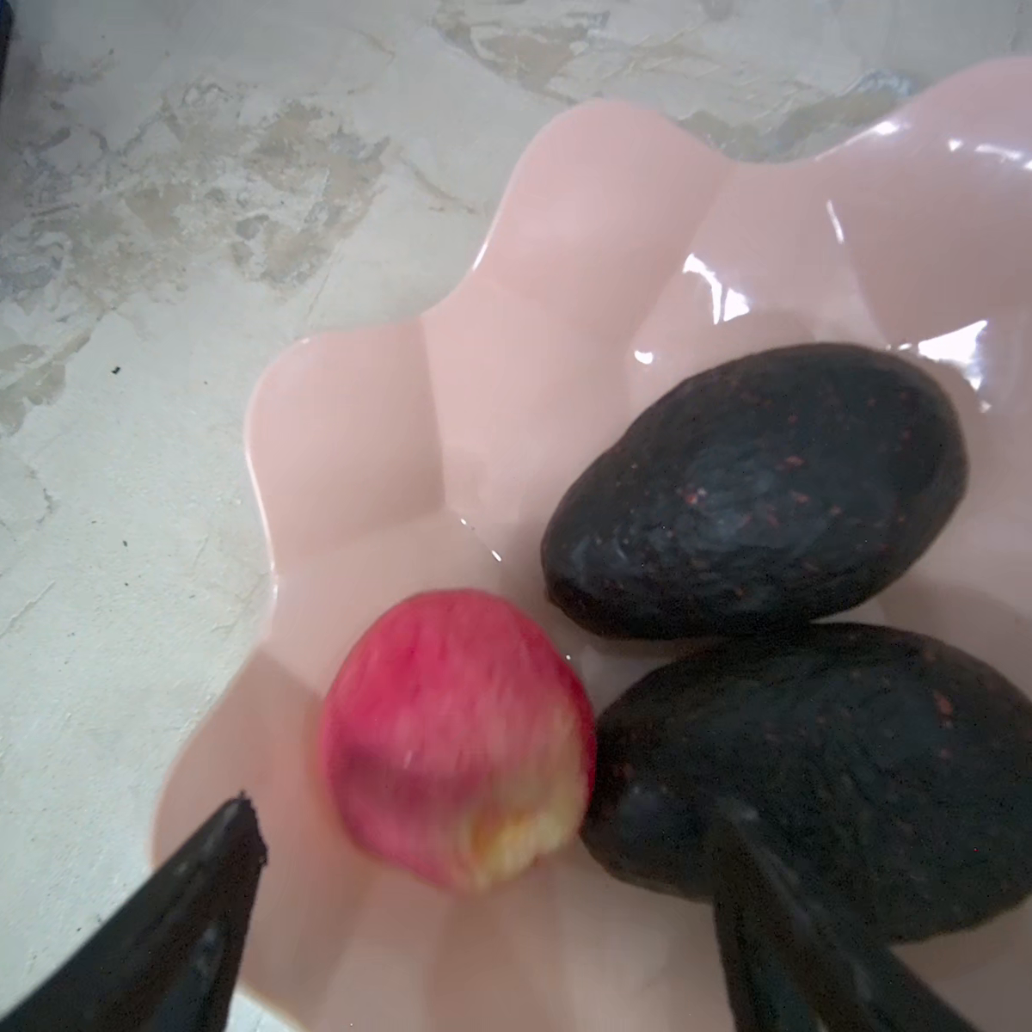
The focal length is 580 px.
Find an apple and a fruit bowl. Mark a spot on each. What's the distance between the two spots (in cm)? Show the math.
Apple: pixel (451, 732), depth ≈ 10.8 cm
Fruit bowl: pixel (559, 224), depth ≈ 14.9 cm
Difference across the image ≈ 11.0 cm
Depth difference = 14.9 - 10.8 = 4.1 cm
Total distance = √(difference across the image² + depth difference²) = √(11.0² + 4.1²) = 11.7 cm
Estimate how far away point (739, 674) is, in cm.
11.5
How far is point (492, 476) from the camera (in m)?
0.166
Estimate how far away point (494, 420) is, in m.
0.163
